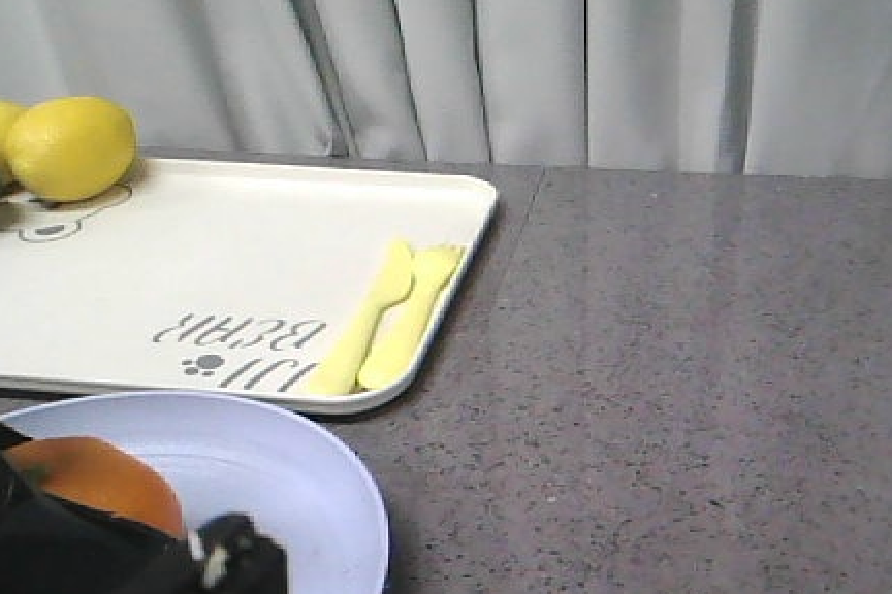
(1) To tow the orange at pixel (81, 469) closer to the centre of the photo, which side of it should the rope be tied to, left or right?
Solution: right
(2) If the plate at pixel (232, 452) were shoved to the right across the picture, would it head toward the edge or the middle?
Solution: the middle
(3) If the image were cropped to keep only x >= width / 2, would the part of the plate at pixel (232, 452) be cut out?
Solution: yes
